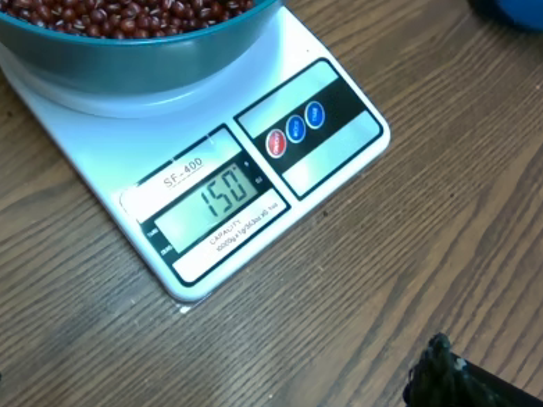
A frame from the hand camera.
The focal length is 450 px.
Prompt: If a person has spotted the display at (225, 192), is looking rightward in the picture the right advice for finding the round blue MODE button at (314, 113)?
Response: yes

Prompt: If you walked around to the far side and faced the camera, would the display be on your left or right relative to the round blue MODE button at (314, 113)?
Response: right

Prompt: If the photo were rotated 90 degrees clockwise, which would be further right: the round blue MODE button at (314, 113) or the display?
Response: the round blue MODE button

